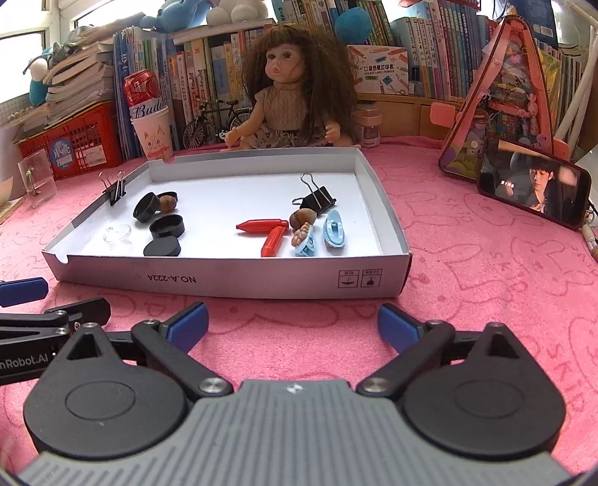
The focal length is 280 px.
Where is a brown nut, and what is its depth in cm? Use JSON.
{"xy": [306, 215], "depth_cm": 23.9}
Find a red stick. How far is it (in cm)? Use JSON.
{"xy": [260, 227], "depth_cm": 24.2}
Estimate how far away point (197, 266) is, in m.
0.165
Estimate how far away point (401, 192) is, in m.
0.308
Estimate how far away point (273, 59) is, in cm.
37.3
